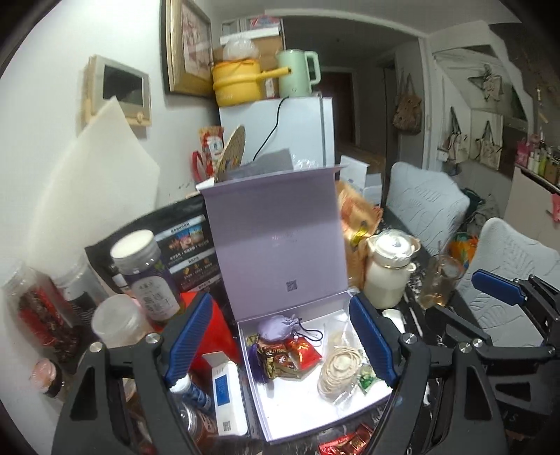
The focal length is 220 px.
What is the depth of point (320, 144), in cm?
90.0
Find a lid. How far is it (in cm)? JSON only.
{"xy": [279, 242], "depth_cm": 35.2}
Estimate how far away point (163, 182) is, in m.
0.545
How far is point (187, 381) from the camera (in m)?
0.184
